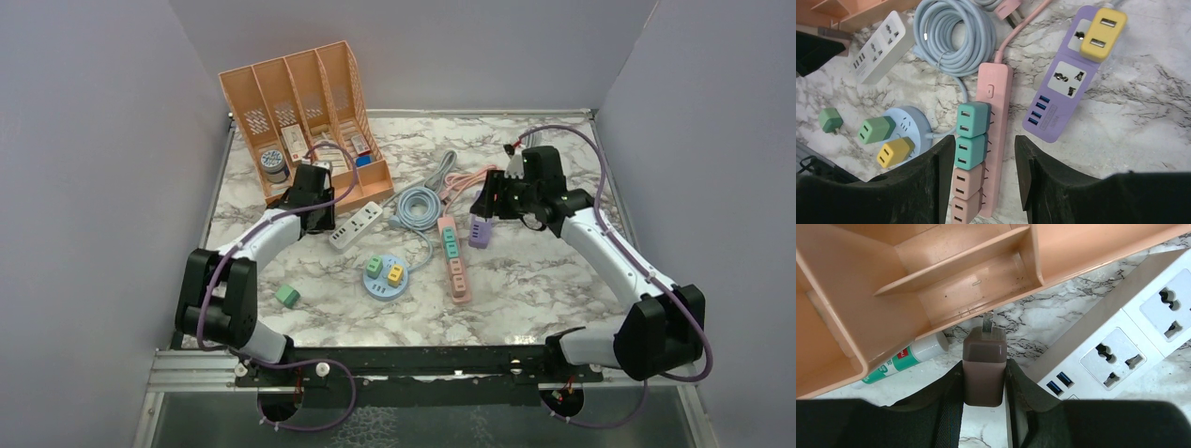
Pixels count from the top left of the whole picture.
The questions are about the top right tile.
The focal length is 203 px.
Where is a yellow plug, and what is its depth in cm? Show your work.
Position in the image: (1103, 27)
Edge pixels: (1089, 27), (1115, 41)
Size in pixels = sqrt((1115 - 1089)^2 + (41 - 27)^2) = 30 px
True size: about 2.5 cm
Depth = focal length * true size / size in pixels = 203 * 2.5 / 30 = 16.9 cm
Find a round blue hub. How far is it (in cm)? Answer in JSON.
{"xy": [912, 122], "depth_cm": 34.0}
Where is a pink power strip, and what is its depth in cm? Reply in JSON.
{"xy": [995, 93], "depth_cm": 27.4}
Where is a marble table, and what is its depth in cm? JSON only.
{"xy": [1131, 121], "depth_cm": 23.8}
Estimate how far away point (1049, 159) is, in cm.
9.5
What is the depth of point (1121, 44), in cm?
23.2
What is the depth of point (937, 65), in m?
0.30
